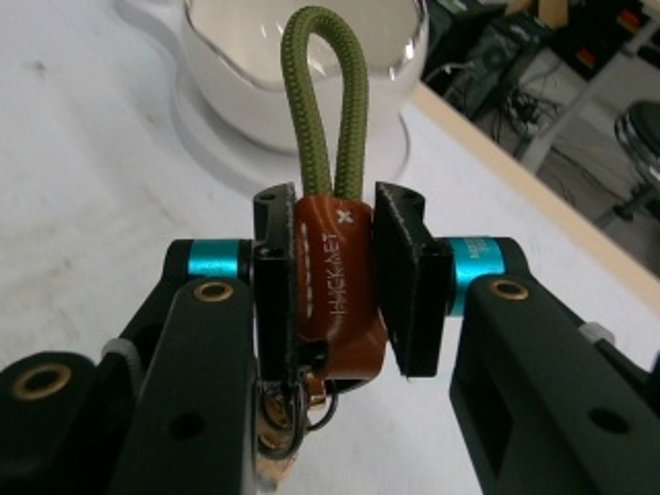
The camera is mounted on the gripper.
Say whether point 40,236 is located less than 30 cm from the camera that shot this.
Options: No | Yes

Yes

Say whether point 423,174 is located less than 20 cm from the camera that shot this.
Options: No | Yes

No

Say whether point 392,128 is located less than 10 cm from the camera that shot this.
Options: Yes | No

No

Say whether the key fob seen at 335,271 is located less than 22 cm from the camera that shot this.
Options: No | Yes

Yes

